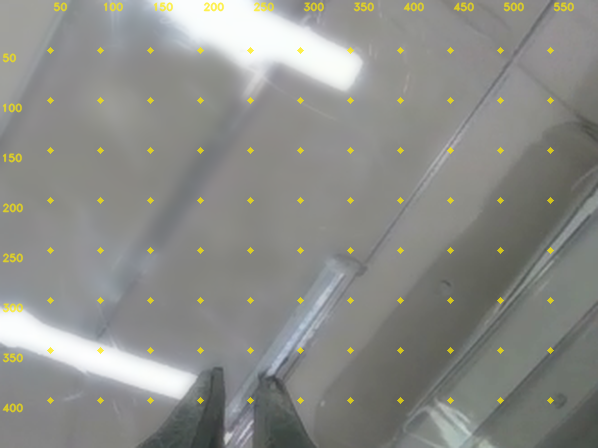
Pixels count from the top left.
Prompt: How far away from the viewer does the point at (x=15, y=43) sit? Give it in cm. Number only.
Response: 54.1

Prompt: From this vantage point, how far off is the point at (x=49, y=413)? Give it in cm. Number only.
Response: 59.6

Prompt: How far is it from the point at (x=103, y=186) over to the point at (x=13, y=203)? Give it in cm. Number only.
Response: 7.4

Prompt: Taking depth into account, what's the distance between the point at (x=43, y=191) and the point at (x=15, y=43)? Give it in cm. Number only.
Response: 11.3

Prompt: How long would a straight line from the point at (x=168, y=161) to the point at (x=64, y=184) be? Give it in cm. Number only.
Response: 8.6

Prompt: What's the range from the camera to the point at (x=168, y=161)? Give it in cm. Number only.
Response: 58.1

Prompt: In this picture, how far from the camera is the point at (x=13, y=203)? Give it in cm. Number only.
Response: 56.7

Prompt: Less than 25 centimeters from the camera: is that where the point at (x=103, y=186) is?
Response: No

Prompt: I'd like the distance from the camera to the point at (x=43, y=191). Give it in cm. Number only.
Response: 56.6

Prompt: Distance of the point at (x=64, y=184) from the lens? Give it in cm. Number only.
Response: 56.8

